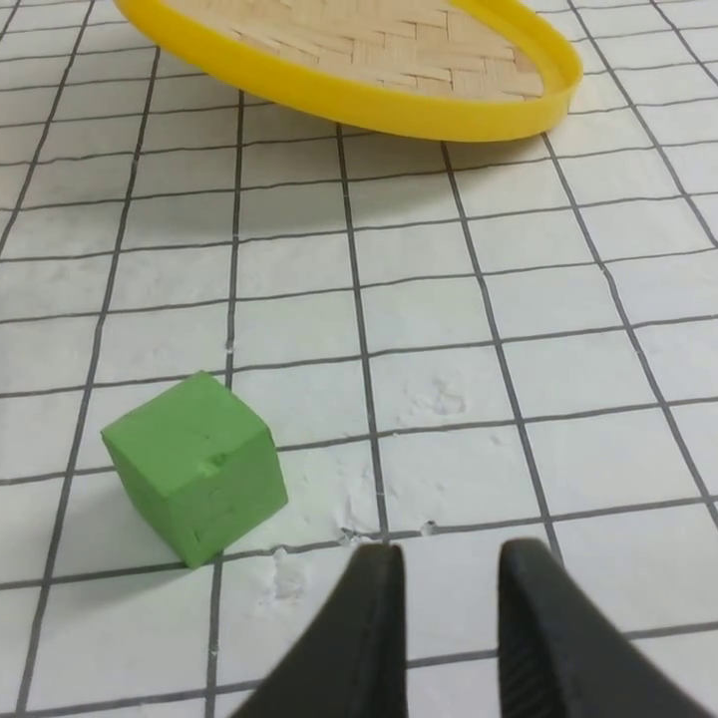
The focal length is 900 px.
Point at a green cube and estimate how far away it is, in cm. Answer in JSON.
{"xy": [189, 445], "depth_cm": 24.3}
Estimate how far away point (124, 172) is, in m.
0.41
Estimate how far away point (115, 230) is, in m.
0.38
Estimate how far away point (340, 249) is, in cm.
36.1
